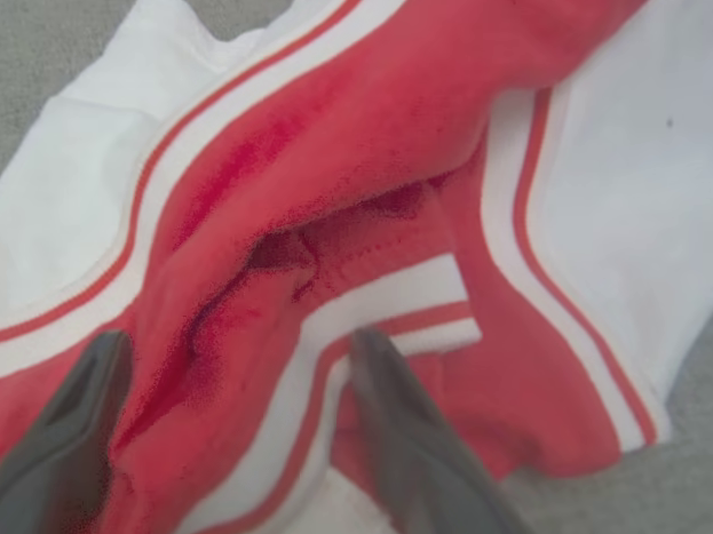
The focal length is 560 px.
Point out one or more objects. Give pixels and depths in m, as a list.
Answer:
- garment (332, 141): 0.094 m

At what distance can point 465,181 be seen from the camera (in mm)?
142

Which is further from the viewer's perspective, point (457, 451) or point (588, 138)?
point (588, 138)

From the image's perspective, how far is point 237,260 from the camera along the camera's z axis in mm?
86

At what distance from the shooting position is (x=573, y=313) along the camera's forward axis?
0.448 ft

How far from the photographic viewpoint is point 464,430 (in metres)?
0.111

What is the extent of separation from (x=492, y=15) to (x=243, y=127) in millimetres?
50

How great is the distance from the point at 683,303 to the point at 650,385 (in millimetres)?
26

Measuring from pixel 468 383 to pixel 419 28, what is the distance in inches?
2.69

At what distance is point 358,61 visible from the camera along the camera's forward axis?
0.106 meters

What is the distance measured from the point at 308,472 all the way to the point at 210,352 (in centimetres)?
2.3

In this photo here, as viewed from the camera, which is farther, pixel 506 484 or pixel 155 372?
pixel 506 484

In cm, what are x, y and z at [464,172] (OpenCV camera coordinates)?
(2.5, -2.2, 14.1)

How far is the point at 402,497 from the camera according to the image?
0.259 ft

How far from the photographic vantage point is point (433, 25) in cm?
10.8

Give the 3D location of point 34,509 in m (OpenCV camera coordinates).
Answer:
(-0.039, 0.030, 0.061)

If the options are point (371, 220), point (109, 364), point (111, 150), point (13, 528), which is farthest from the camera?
point (111, 150)

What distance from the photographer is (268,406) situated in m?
0.080
